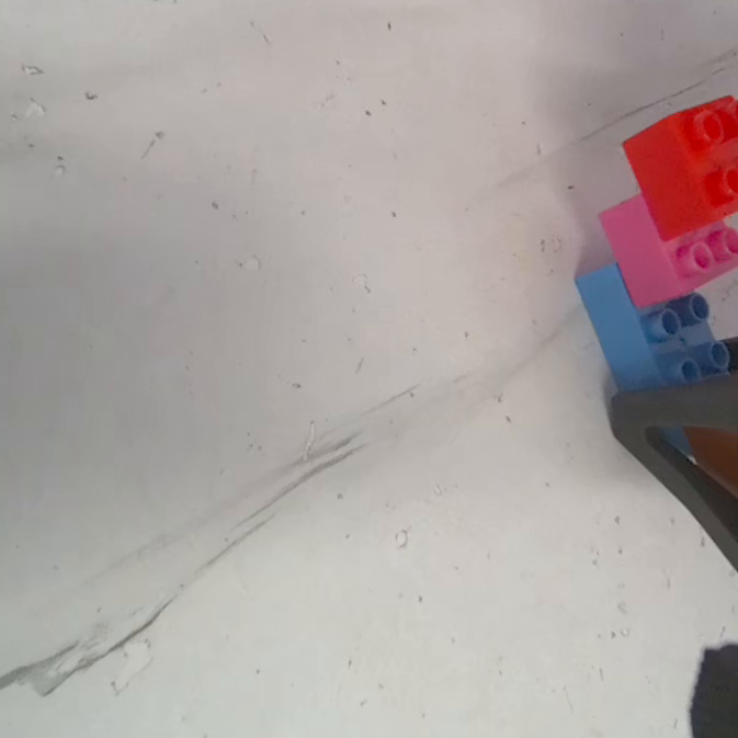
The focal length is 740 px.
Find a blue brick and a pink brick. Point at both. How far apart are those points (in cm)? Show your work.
Blue brick: pixel (662, 345), depth ≈ 24.1 cm
Pink brick: pixel (670, 268), depth ≈ 22.5 cm
Difference across the image ≈ 2.4 cm
Depth difference = 24.1 - 22.5 = 1.6 cm
Distance = sqrt(difference across the image^2 + depth difference^2) = sqrt(2.4^2 + 1.6^2) = 2.9 cm
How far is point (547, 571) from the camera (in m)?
0.23
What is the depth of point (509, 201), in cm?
25.5
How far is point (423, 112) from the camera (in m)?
0.25
